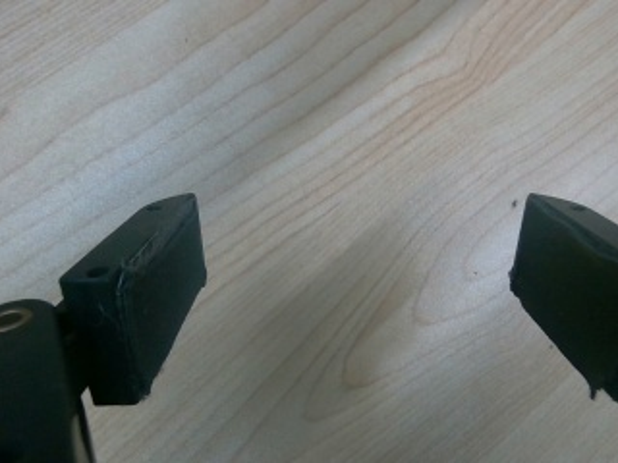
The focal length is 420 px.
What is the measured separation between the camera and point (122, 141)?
13.0cm

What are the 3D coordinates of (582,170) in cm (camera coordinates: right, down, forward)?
(9.4, -2.1, 13.8)

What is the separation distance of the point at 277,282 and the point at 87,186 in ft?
0.209

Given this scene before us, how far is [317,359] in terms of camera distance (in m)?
0.127

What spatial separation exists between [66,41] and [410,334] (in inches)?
5.54

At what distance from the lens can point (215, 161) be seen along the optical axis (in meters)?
0.131

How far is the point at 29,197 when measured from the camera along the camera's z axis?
0.127 meters

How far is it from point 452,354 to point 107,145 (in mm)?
125

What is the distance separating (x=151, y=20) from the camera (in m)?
0.135

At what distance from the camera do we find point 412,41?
14.0 cm

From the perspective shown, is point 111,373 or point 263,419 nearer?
point 111,373

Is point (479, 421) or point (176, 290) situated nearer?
point (176, 290)

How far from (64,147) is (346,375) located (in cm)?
11.0

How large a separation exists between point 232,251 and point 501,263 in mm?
86

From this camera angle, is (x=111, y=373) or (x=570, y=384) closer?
(x=111, y=373)

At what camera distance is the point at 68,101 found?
0.429 ft

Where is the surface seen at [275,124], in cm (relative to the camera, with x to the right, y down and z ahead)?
(-1.1, -3.4, 13.4)

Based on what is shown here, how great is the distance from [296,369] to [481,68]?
11.7cm

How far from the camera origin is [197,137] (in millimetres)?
132

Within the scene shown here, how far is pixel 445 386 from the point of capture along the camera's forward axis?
128 millimetres

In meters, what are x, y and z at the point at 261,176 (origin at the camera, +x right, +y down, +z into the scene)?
(-0.015, -0.017, 0.132)
